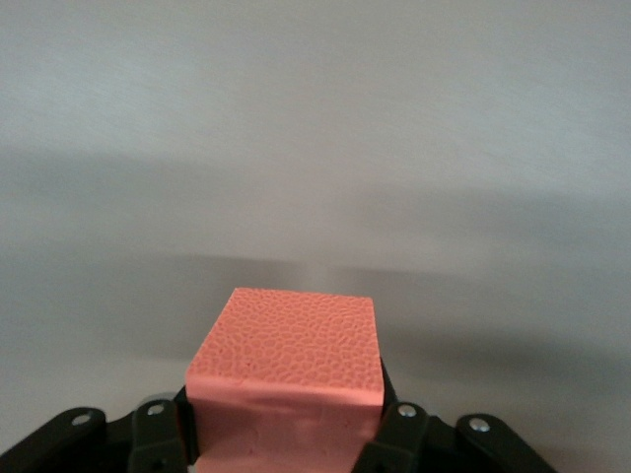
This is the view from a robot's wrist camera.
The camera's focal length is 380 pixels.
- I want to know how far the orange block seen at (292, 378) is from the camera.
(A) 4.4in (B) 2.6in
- A
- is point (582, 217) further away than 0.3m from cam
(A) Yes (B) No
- B
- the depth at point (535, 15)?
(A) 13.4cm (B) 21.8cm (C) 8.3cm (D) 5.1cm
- B
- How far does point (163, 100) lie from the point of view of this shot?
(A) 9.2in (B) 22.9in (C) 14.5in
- A
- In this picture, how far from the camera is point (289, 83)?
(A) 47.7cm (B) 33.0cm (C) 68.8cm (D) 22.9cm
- D
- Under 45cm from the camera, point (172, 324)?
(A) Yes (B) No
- A
